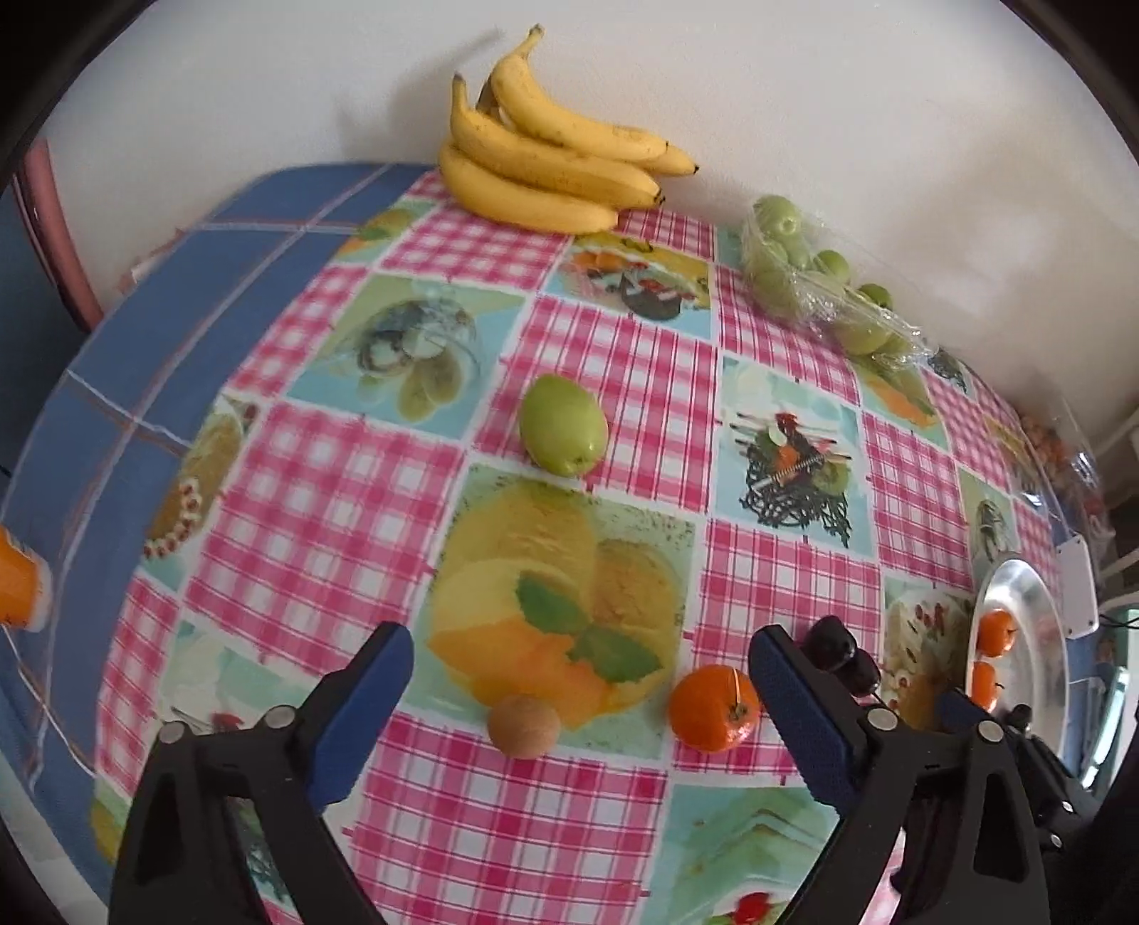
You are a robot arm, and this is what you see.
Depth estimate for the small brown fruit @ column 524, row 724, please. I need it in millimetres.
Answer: I'd say 143 mm.
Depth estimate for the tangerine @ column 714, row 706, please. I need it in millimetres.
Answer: I'd say 147 mm.
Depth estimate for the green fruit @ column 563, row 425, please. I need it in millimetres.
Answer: I'd say 187 mm.
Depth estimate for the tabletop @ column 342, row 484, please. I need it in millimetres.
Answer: I'd say 192 mm.
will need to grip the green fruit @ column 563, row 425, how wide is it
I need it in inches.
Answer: The green fruit @ column 563, row 425: about 1.7 in.
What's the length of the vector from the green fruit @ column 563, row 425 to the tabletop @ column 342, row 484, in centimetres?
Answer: Roughly 11.1 cm in a straight line.
